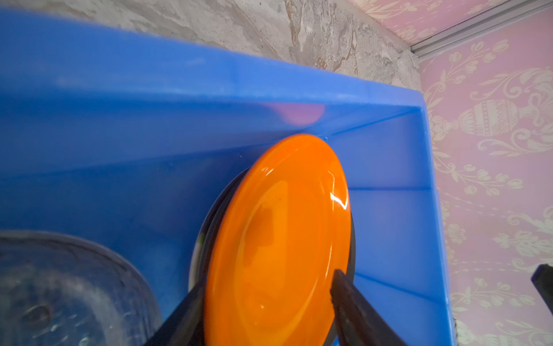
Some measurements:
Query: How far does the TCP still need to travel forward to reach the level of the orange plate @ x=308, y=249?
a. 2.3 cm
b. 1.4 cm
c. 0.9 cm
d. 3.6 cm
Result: d
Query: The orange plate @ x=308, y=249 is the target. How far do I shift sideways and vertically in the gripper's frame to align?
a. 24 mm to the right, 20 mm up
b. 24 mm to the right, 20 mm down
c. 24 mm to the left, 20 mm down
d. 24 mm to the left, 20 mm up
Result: b
